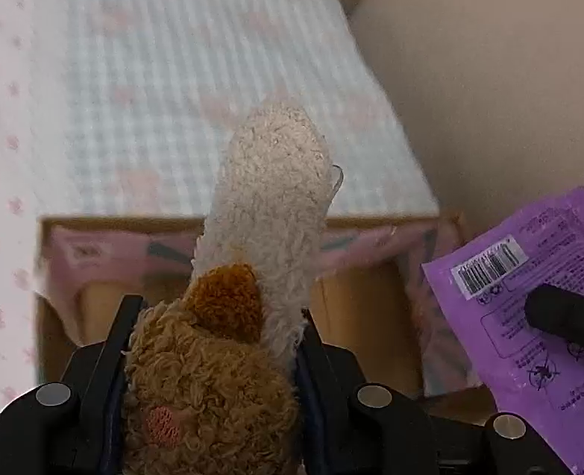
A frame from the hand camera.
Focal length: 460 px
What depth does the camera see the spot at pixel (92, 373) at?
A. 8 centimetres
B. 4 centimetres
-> A
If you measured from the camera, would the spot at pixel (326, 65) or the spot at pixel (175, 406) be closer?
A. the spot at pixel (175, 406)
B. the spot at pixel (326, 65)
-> A
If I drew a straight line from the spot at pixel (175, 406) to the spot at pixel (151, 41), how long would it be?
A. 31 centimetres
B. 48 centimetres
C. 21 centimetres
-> B
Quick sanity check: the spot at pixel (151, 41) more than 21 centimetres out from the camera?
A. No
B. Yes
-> B
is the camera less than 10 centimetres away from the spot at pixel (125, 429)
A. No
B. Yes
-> B
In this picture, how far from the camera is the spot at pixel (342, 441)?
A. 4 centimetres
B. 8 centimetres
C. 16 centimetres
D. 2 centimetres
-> B
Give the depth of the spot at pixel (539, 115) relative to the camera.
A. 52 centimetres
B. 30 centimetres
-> A
